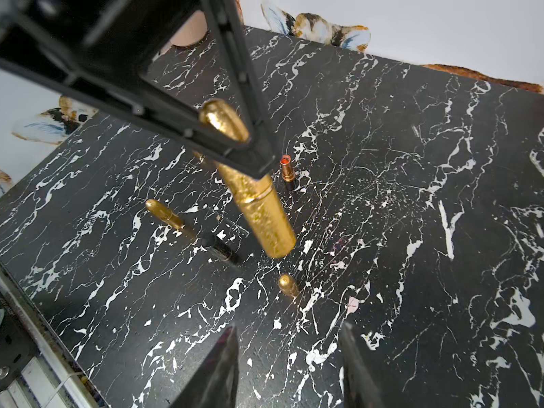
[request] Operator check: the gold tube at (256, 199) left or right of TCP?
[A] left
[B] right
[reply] A
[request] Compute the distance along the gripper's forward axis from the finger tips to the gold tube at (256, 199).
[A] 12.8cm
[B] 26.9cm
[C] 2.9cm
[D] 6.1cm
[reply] C
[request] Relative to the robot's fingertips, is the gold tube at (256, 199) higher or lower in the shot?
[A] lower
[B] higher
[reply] B
